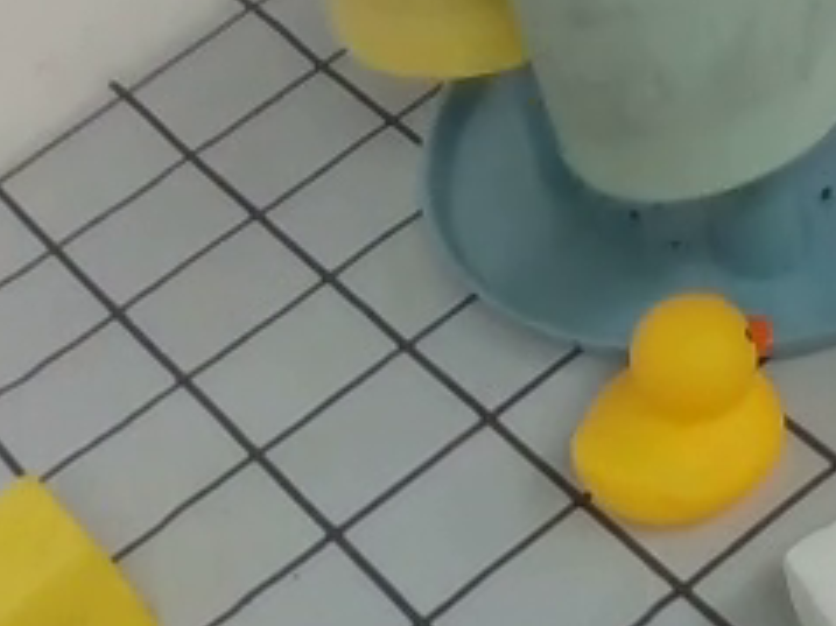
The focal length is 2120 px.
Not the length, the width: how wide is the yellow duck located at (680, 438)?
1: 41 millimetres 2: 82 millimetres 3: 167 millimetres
1

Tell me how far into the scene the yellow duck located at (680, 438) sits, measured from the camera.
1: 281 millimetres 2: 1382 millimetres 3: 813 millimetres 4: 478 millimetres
4

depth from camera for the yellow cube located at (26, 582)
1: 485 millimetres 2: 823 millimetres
1

